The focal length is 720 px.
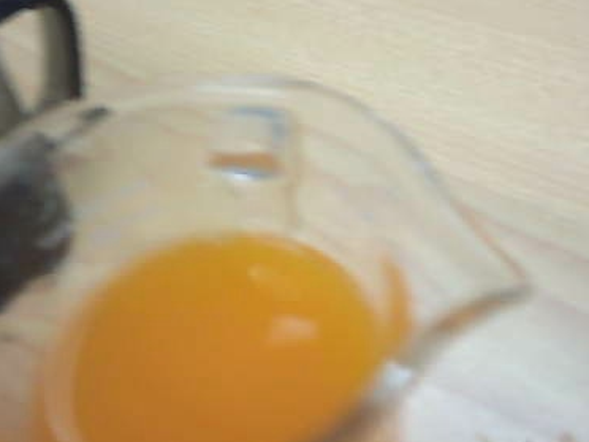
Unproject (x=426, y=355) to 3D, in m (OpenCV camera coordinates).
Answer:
(0.024, 0.024, 0.132)

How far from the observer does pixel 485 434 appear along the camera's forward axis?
12.3 cm

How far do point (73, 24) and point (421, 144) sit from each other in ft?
0.28

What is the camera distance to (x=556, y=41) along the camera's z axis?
193mm

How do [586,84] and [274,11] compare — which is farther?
[274,11]

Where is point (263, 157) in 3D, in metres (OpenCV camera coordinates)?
(-0.007, -0.015, 0.173)

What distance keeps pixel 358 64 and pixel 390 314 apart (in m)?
0.08

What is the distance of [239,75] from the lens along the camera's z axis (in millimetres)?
198

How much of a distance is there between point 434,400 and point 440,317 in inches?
0.67

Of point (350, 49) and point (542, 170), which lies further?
point (350, 49)

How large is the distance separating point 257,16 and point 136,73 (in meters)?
0.04

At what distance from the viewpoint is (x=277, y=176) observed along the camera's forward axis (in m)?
0.17

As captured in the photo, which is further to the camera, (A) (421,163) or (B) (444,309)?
(A) (421,163)

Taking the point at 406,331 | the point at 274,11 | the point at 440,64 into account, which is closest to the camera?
the point at 406,331

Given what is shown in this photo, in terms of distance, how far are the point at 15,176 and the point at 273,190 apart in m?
0.06

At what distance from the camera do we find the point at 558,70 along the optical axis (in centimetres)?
18.5

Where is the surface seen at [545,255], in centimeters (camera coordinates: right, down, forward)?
(5.1, 0.7, 14.6)

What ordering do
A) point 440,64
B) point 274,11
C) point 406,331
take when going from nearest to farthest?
point 406,331, point 440,64, point 274,11

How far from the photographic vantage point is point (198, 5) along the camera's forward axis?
0.23 metres

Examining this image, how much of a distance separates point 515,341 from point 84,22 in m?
0.16

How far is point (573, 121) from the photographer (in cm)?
17.2

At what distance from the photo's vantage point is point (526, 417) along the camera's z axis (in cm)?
12.4

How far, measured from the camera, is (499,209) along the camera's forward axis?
0.16 m
